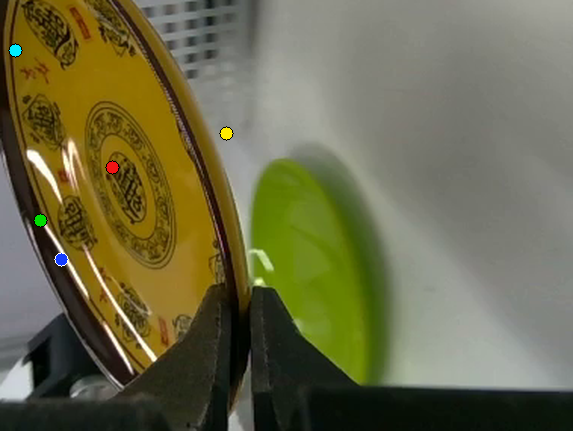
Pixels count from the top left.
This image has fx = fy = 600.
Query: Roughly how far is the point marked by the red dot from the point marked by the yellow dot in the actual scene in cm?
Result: 22
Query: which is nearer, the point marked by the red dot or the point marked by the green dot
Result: point marked by the red dot
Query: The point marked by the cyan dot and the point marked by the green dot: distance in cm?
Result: 7
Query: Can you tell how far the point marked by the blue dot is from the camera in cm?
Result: 23
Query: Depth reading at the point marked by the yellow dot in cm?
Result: 41
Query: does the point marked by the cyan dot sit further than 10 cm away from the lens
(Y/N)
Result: Y
